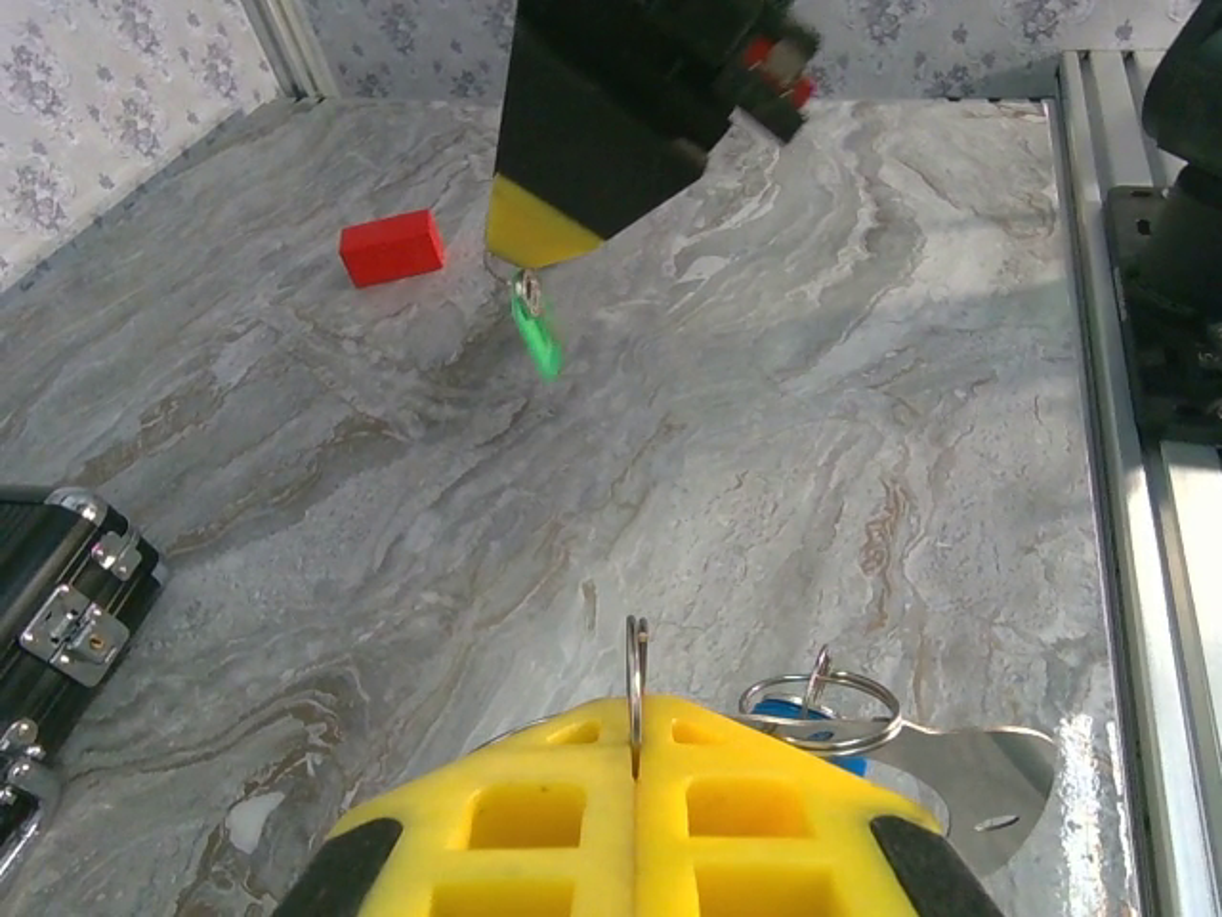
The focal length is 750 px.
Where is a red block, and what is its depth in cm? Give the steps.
Position in the image: (388, 249)
Edge pixels: (343, 259), (440, 238)
Span in pixels = √((440 − 343)² + (259 − 238)²) = 99 px
Actual span ≈ 6.3 cm
Distance = focal length × actual span / span in pixels = 750 × 6.3 / 99 = 47.7 cm
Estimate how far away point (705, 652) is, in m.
0.29
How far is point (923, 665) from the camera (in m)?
0.28
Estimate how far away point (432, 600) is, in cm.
32.6
